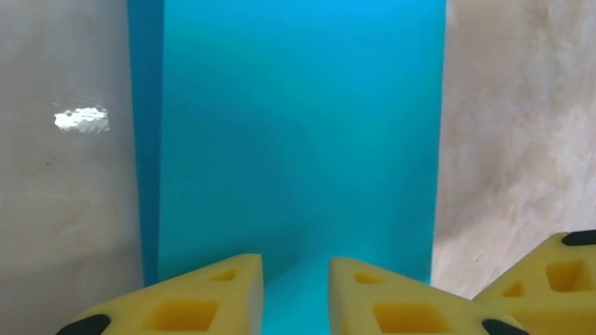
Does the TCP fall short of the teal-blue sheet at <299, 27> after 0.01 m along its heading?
yes
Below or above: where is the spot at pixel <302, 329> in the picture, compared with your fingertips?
below
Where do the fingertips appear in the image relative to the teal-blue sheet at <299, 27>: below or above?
below
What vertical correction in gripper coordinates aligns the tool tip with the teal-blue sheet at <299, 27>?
up 0.051 m
